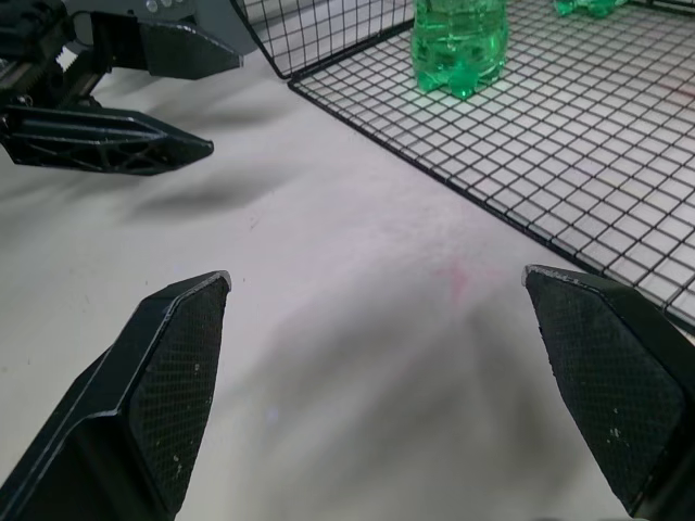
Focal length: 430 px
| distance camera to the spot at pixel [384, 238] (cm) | 20.4 |
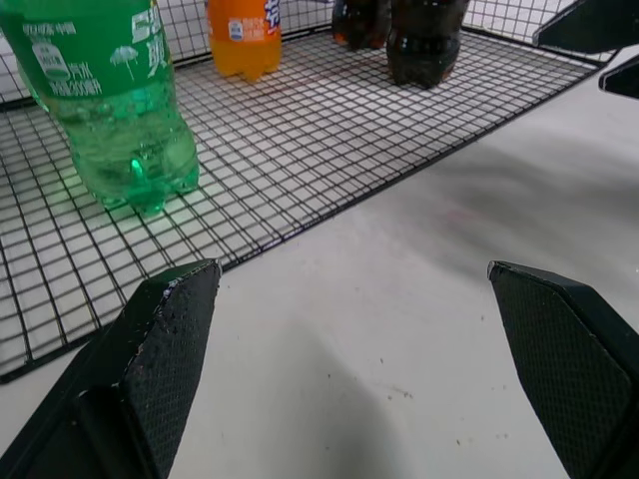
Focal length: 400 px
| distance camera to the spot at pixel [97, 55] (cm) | 15.7 |
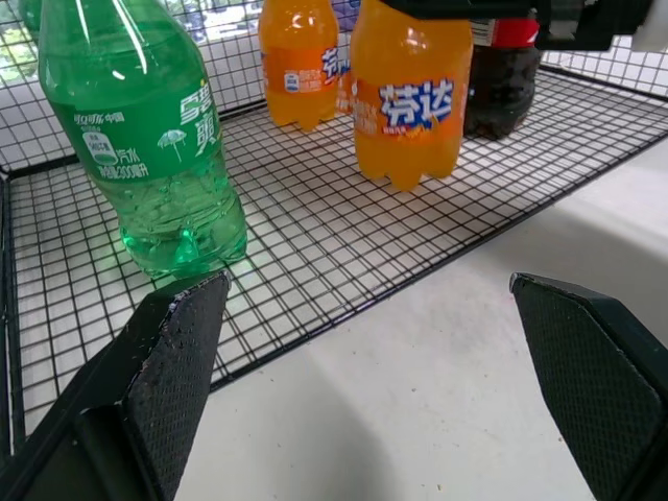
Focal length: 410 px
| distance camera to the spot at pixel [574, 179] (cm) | 27.2 |
